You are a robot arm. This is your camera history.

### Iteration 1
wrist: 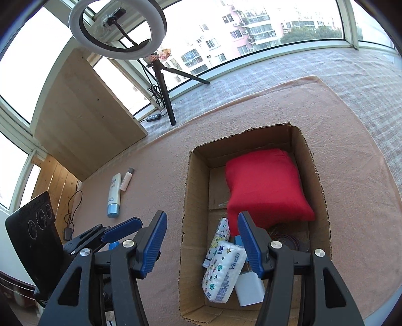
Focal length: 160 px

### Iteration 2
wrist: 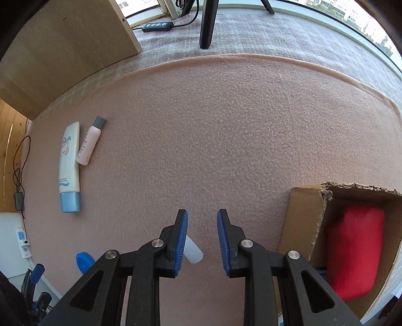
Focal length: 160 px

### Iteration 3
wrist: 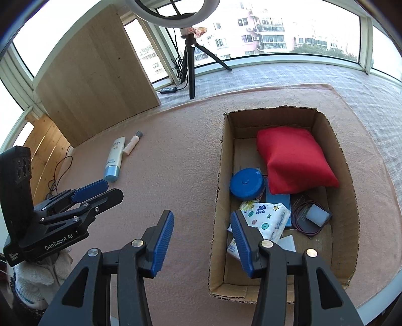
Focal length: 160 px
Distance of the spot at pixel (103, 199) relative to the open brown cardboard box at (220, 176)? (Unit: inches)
5.5 inches
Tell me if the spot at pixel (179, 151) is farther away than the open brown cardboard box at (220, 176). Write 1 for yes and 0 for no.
1
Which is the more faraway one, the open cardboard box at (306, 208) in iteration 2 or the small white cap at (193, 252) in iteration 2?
the small white cap
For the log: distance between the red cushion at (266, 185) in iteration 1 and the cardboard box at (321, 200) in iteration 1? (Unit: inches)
2.8 inches
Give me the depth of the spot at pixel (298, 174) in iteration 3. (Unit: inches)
6.5 inches
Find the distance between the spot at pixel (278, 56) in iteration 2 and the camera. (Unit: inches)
5.8 inches
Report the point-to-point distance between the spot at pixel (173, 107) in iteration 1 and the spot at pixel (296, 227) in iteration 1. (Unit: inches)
19.4 inches
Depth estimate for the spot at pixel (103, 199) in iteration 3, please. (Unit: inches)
5.7 inches
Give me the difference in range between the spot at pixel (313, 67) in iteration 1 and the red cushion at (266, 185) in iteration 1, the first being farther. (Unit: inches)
4.4 inches
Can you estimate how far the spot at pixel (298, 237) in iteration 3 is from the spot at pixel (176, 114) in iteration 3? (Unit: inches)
15.3 inches
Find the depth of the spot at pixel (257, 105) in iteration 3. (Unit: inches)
12.5 inches
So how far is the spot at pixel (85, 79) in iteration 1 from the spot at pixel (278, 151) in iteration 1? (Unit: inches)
21.4 inches
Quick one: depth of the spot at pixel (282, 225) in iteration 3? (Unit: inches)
5.7 inches
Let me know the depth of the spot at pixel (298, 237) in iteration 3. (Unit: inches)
6.6 inches
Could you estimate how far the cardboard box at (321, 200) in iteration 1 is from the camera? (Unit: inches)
5.1 inches
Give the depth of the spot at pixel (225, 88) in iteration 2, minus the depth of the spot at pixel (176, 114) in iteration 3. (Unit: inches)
-9.4 inches
